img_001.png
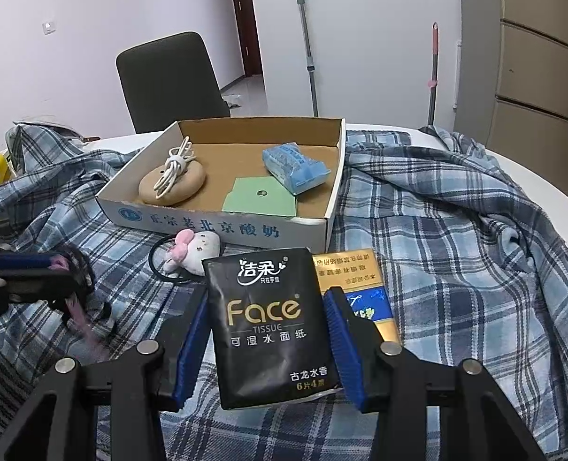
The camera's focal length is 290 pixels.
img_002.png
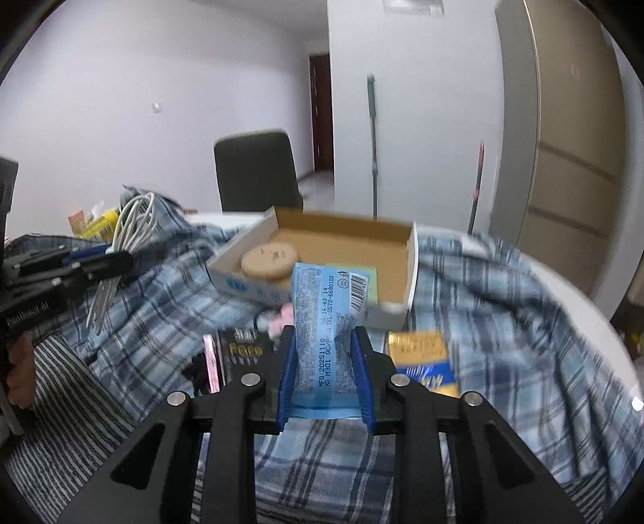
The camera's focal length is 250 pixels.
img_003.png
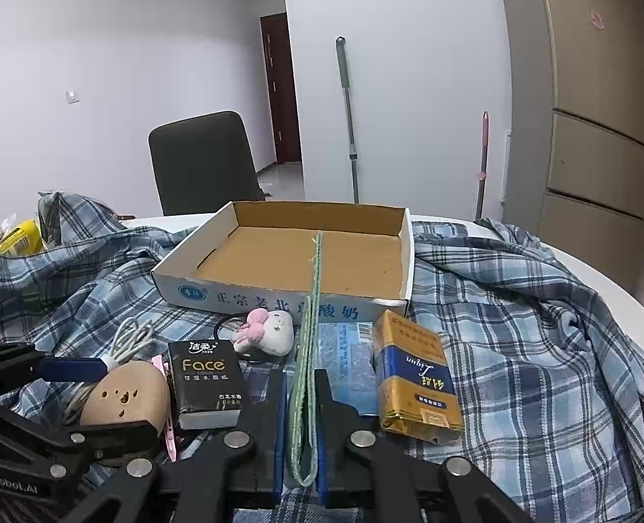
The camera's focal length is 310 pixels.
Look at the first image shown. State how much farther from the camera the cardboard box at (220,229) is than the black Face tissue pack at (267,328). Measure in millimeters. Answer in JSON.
{"answer_mm": 132}
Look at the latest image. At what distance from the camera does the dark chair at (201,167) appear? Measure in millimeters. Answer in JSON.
{"answer_mm": 1047}
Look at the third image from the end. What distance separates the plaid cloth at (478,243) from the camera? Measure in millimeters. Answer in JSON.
{"answer_mm": 219}
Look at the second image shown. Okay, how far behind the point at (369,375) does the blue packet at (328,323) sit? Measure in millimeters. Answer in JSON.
{"answer_mm": 30}
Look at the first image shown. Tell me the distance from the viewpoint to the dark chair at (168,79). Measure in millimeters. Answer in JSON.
{"answer_mm": 921}
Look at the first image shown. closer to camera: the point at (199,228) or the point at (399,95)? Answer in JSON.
{"answer": "point at (199,228)"}
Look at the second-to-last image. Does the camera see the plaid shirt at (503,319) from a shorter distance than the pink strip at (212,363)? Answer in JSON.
{"answer": false}
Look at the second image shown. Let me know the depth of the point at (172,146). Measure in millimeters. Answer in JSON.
{"answer_mm": 1534}
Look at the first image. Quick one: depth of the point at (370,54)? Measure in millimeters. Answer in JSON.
{"answer_mm": 1085}
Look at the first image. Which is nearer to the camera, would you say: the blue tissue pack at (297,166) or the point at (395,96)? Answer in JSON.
{"answer": "blue tissue pack at (297,166)"}
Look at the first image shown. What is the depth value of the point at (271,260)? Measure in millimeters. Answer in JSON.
{"answer_mm": 121}
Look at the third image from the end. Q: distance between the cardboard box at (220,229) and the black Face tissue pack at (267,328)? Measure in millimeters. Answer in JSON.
{"answer_mm": 146}
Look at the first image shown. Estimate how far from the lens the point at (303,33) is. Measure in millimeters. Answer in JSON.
{"answer_mm": 1094}
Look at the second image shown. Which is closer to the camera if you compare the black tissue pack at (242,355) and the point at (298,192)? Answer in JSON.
{"answer": "black tissue pack at (242,355)"}
